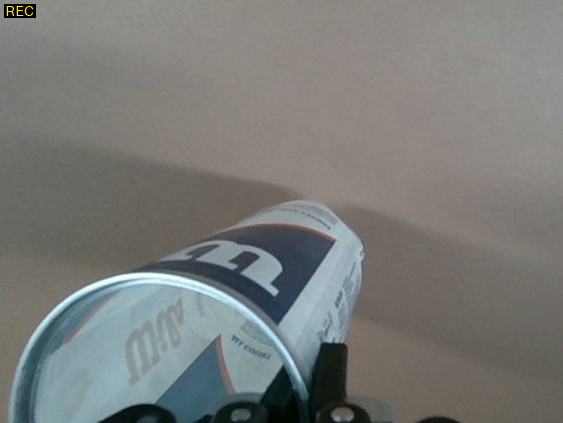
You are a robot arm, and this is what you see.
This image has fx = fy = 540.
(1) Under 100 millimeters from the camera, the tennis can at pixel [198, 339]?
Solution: no
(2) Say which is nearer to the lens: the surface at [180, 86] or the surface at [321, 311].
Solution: the surface at [321, 311]
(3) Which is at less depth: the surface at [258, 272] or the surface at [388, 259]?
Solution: the surface at [258, 272]
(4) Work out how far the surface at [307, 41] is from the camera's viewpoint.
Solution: approximately 338 millimeters
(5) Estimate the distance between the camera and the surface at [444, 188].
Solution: approximately 353 millimeters
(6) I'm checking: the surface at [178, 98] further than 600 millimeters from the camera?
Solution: no
